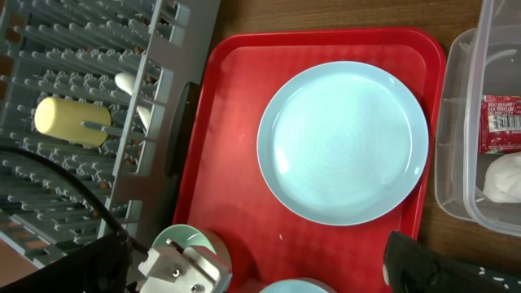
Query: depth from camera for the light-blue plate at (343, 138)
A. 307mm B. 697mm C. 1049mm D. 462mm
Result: A. 307mm
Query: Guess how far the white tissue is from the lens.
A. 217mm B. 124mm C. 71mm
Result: A. 217mm
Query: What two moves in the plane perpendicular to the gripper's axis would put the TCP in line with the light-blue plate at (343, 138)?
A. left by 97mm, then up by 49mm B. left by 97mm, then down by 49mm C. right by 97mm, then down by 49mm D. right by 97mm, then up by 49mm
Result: C. right by 97mm, then down by 49mm
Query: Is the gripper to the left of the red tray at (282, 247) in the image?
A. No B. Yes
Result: B. Yes
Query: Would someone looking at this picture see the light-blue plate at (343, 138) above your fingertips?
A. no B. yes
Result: B. yes
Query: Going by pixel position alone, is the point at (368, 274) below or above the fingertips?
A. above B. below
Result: B. below
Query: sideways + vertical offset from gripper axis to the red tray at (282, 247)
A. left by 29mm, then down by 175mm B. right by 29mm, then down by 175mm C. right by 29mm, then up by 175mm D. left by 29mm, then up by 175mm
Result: B. right by 29mm, then down by 175mm
